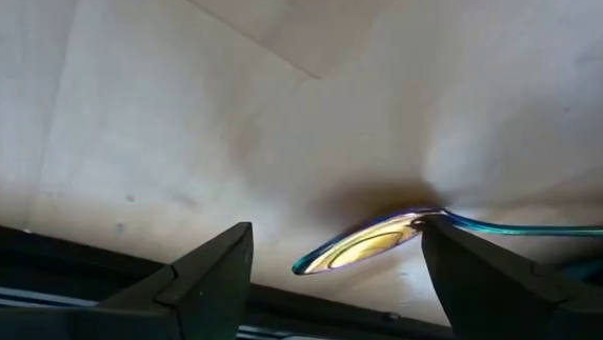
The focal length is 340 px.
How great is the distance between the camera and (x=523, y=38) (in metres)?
0.063

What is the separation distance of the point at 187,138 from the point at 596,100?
0.095 m

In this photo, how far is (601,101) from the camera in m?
0.077

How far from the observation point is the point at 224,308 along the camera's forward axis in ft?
0.265

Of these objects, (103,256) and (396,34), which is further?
(103,256)

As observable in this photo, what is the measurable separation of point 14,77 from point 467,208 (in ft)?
0.412

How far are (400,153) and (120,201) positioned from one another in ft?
0.267

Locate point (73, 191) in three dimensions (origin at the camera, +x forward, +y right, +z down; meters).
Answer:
(0.095, -0.064, 0.006)

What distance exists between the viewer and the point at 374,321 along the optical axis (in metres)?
0.201

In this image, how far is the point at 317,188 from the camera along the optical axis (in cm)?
10.0

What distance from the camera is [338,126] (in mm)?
79

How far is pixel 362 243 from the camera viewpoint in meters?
0.122

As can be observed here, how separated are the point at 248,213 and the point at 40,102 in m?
0.060

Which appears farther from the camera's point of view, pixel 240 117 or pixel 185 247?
pixel 185 247

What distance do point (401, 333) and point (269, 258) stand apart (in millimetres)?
125

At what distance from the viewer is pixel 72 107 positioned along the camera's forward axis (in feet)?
0.236

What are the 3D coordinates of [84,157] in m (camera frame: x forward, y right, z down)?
(0.084, -0.054, -0.003)

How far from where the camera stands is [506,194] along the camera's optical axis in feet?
0.354

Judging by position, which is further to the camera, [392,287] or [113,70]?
[392,287]

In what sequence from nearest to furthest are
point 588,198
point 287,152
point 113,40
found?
1. point 113,40
2. point 287,152
3. point 588,198

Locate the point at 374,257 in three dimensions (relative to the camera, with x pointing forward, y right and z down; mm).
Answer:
(140, 30, 36)

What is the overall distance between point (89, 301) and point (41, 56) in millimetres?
97

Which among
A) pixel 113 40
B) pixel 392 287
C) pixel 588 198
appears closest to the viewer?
pixel 113 40
